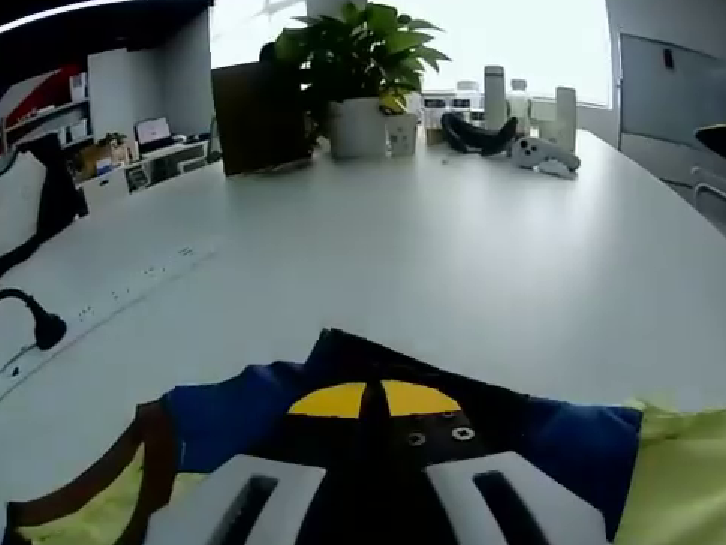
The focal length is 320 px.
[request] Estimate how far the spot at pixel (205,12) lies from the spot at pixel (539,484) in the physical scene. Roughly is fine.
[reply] ~4689 mm
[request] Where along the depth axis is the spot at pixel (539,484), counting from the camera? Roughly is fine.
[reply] It's roughly 47 mm from the lens.
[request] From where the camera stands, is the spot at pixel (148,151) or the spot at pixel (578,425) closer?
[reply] The spot at pixel (578,425), I think.
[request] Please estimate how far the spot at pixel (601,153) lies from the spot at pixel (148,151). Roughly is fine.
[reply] 3173 mm
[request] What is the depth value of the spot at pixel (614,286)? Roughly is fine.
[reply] 173 mm from the camera.
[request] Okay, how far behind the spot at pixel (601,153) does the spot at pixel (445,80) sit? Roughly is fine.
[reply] The spot at pixel (445,80) sits 1222 mm further back.
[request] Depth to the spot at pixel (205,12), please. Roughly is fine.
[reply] The depth is 2603 mm.
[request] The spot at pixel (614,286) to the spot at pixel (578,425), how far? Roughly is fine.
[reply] The distance is about 144 mm.
